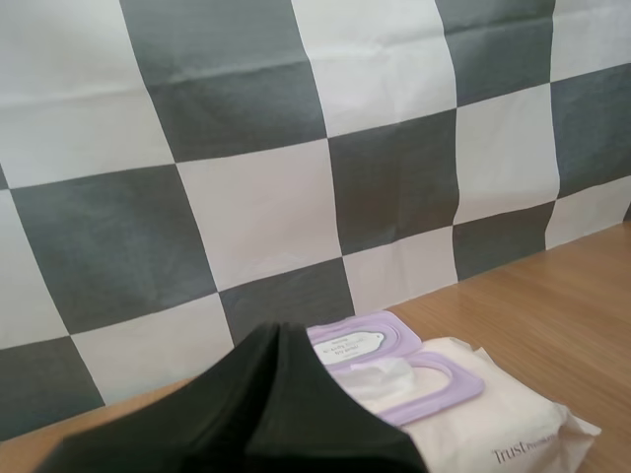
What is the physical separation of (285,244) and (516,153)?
315 mm

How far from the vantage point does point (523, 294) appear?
47.0 centimetres

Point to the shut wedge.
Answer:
(276, 334)

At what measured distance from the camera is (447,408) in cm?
24.5

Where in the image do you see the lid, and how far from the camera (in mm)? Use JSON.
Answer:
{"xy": [362, 340], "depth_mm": 318}

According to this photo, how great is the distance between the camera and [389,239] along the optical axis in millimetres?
479

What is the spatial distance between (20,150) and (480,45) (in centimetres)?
49.2

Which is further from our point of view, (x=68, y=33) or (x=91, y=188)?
(x=91, y=188)

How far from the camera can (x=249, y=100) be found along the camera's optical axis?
0.384 meters

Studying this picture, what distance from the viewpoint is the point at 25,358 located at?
392 mm

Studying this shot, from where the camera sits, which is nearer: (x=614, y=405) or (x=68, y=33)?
(x=614, y=405)

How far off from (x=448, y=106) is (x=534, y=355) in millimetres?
280

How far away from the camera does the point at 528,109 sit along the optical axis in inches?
18.95

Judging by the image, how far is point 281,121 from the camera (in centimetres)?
39.5

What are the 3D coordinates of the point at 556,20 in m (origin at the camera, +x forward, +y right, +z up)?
(0.469, 0.289, 0.267)

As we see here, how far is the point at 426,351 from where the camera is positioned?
0.287m

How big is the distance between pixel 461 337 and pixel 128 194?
0.380m

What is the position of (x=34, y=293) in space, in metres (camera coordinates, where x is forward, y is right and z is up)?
(0.381, -0.290, -0.058)

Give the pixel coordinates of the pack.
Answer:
[483, 418]
